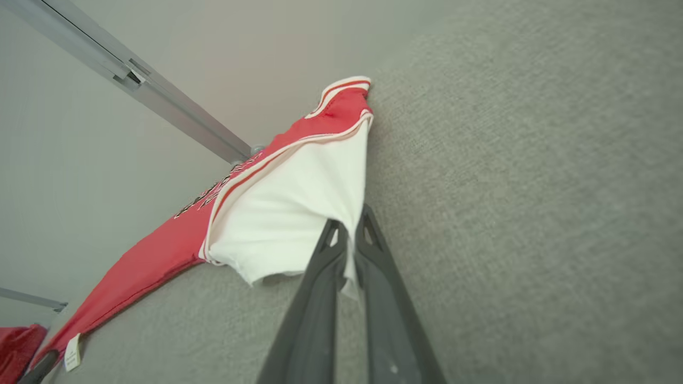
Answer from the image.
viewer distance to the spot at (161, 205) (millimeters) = 684
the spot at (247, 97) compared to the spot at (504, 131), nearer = spot at (504, 131)
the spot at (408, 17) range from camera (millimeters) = 464
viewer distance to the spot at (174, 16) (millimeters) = 406
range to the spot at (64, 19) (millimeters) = 379
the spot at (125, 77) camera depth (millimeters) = 455
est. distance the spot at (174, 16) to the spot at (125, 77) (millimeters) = 149
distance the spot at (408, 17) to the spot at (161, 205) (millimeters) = 719
